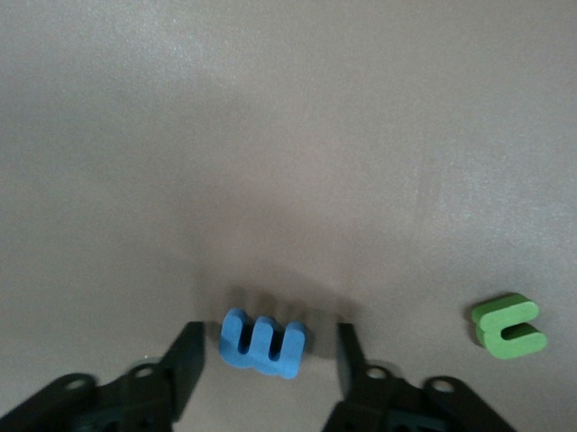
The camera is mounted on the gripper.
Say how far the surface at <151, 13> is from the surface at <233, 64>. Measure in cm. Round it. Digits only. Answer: 4
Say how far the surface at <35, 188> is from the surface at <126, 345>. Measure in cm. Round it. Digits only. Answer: 8
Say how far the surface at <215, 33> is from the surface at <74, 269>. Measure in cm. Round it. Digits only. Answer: 12
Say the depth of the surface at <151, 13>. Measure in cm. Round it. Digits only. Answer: 14
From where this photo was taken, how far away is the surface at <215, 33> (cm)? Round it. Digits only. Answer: 14
